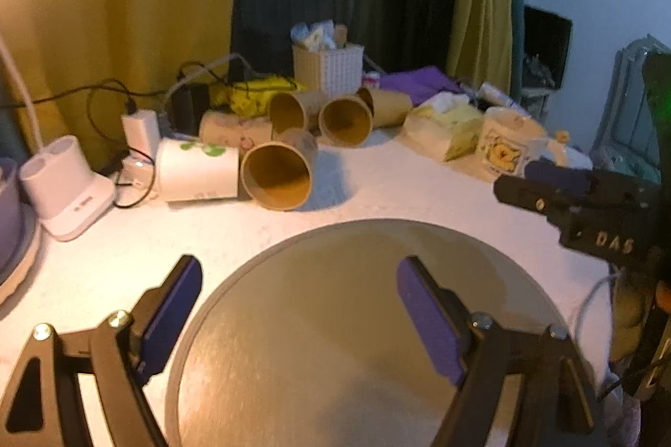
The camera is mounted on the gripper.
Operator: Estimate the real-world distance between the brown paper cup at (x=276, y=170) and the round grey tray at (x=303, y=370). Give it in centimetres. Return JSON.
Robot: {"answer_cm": 20.6}
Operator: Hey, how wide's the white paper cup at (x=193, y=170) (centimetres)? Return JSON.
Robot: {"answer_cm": 5.7}
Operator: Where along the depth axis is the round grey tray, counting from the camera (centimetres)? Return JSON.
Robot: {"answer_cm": 15.9}
